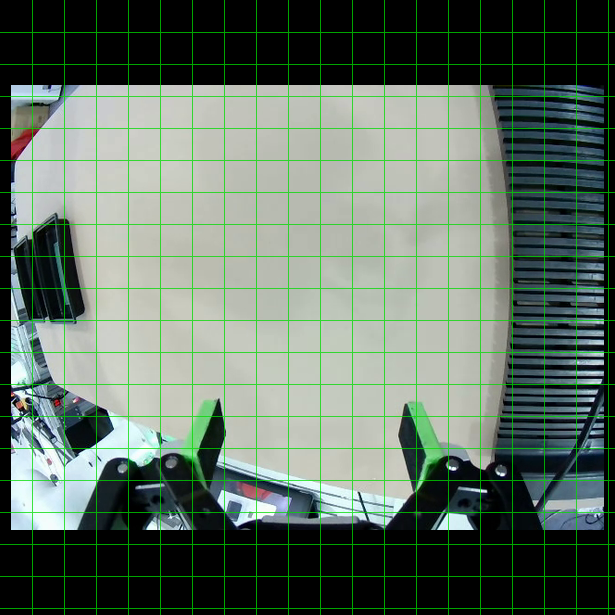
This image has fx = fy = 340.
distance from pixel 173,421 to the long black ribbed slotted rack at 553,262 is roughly 19.4 in
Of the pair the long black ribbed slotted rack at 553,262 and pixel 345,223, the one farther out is pixel 345,223.
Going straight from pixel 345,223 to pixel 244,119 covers 5.5 in.
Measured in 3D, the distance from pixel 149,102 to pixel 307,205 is 9.9 in.
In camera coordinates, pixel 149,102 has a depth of 12.0 in.
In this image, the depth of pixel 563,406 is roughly 7.7 in.
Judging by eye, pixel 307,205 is 10.6 in from the camera.
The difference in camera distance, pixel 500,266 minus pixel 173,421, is -9.2 in.
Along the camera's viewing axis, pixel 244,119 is 10.5 in out.
